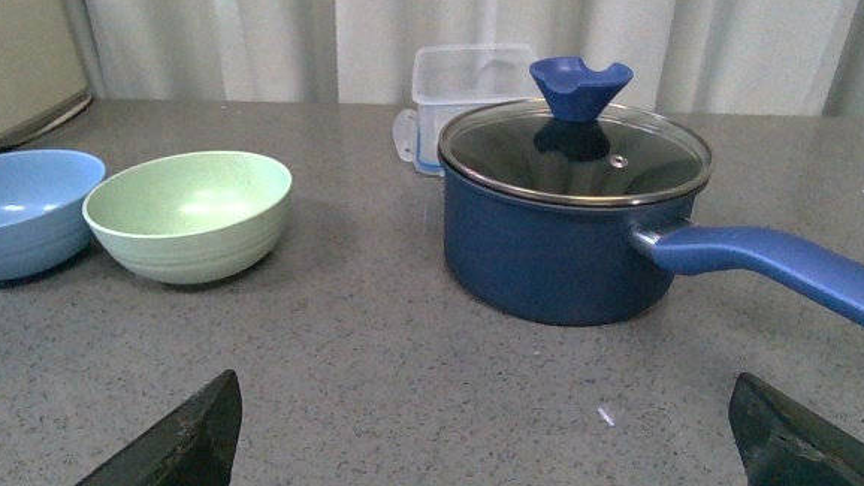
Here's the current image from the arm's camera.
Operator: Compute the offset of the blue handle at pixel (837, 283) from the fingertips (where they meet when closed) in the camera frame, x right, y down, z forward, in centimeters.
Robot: (15.7, -1.1, 13.5)
